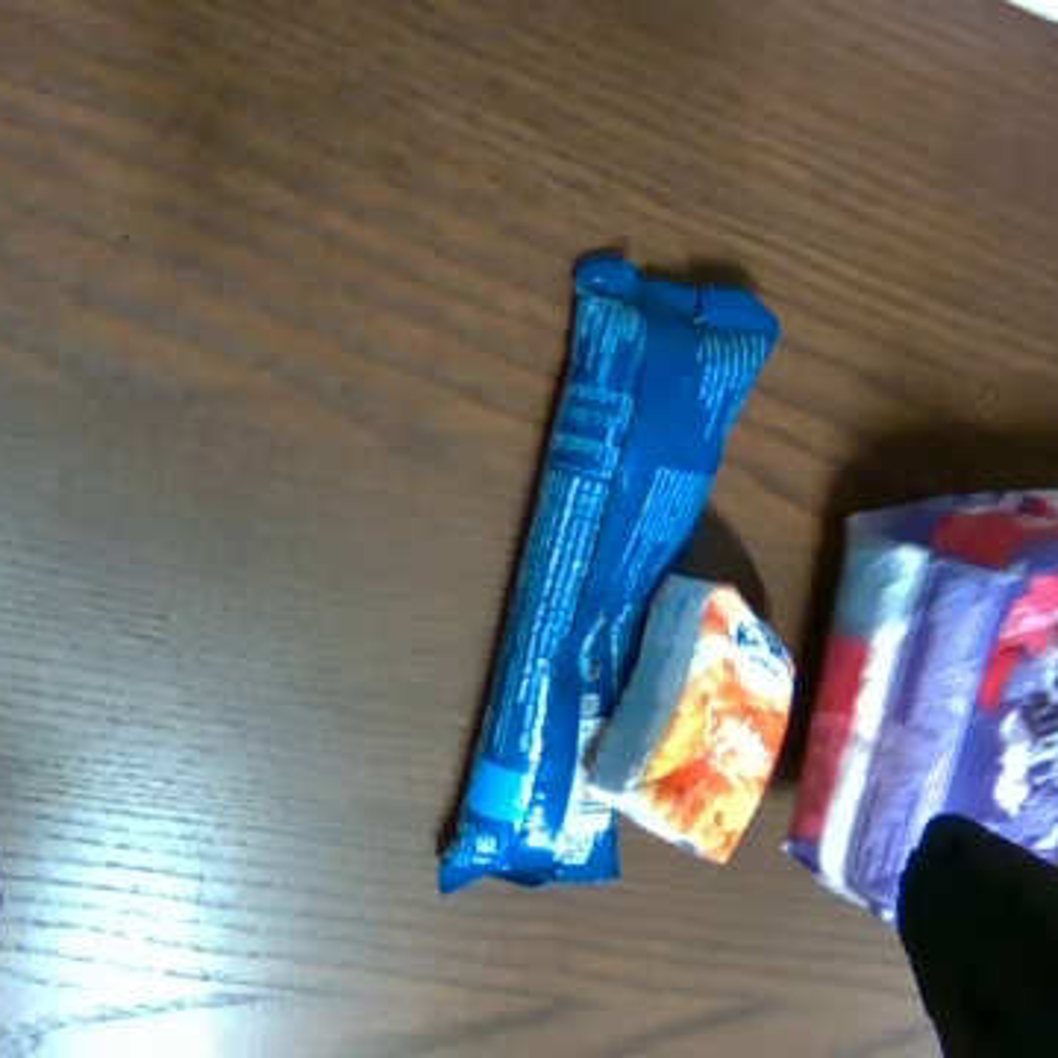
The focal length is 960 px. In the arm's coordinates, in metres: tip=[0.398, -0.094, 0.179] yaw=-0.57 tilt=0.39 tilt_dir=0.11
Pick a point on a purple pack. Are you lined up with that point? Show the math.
Purple pack: pixel (968, 724)
Spot straight below the gripper: (235, 516)
Offset right in the picture ≈ 0.206 m
Offset up in the picture ≈ -0.062 m
Picture right, in the arm's axes = (cos(yaw), sin(yaw)) = (cos(-0.57), sin(-0.57)) = (0.842, -0.540)
Picture up, in the arm's axes = (-sin(yaw), cos(yaw)) = (0.540, 0.842)
Move = offset right · picture right + offset up · picture up = 0.206 · (0.842, -0.540) + (-0.062) · (0.540, 0.842) = (0.140, -0.163) m
Target = tip + move = (0.398, -0.094) + (0.140, -0.163) = (0.538, -0.257) m
Length of the move = √(0.140² + (-0.163)²) = 0.215 m
Lined up (within 0.02 m)? 0.215 ≥ 0.02, so no
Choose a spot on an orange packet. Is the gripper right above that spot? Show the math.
Orange packet: pixel (700, 721)
Spot straight below the gripper: (235, 516)
Offset right in the picture ≈ 0.124 m
Offset up in the picture ≈ -0.057 m
Picture right, in the arm's axes = (cos(yaw), sin(yaw)) = (cos(-0.57), sin(-0.57)) = (0.842, -0.540)
Picture up, in the arm's axes = (-sin(yaw), cos(yaw)) = (0.540, 0.842)
Move = offset right · picture right + offset up · picture up = 0.124 · (0.842, -0.540) + (-0.057) · (0.540, 0.842) = (0.074, -0.115) m
Target = tip + move = (0.398, -0.094) + (0.074, -0.115) = (0.472, -0.209) m
Length of the move = √(0.074² + (-0.115)²) = 0.137 m
Lined up (within 0.02 m)? 0.137 ≥ 0.02, so no
